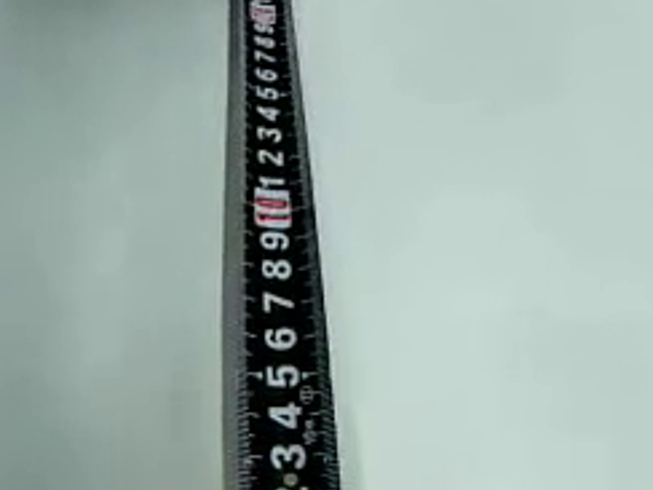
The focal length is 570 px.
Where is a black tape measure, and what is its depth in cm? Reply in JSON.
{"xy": [282, 386], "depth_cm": 13.7}
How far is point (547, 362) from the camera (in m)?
0.149
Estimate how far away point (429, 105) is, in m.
0.194
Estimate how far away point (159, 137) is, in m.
0.187
